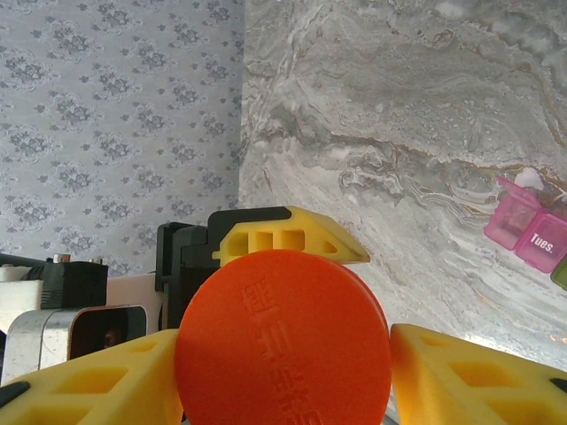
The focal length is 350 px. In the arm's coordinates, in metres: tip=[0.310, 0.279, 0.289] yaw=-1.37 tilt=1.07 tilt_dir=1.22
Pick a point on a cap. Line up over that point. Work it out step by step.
Cap: pixel (283, 345)
Going straight down, the gripper lands at: (288, 343)
Error right in the picture ~ 0.012 m
Error up in the picture ~ 0.006 m
Picture right, in the arm's axes = (cos(yaw), sin(yaw)) = (cos(-1.37), sin(-1.37)) = (0.199, -0.980)
Picture up, in the arm's axes = (-sin(yaw), cos(yaw)) = (0.980, 0.199)
Move = error right * picture right + error up * picture up = 0.012 * (0.199, -0.980) + 0.006 * (0.980, 0.199) = (0.008, -0.011) m
New position = tip + move = (0.310, 0.279) + (0.008, -0.011) = (0.318, 0.268) m
Distance to move = sqrt(0.008**2 + (-0.011)**2) = 0.014 m
Lined up already (within 0.02 m)? 0.014 < 0.02, so yes
